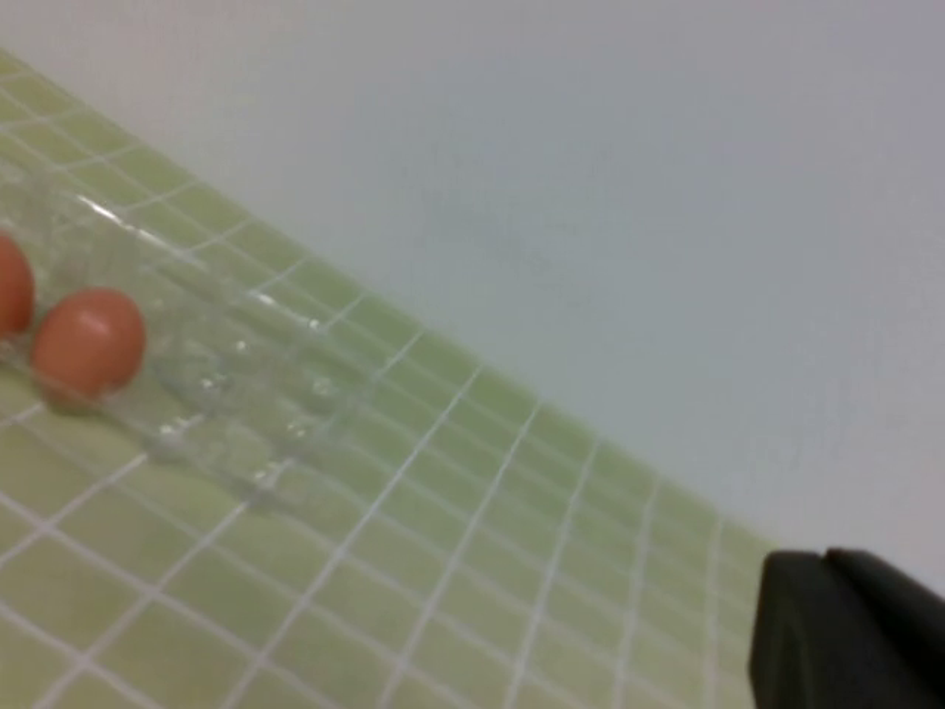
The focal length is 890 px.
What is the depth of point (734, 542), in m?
0.62
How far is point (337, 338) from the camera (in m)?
0.57
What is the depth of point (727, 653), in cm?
52.1
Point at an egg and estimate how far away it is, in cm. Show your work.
Position in the image: (90, 340)
Endpoints: (88, 288), (88, 401)
Span in pixels = 401 − 288 = 113 px
True span ≈ 5.5 cm
Depth = focal length × true span ÷ span in pixels = 890 × 5.5 ÷ 113 = 43.3 cm
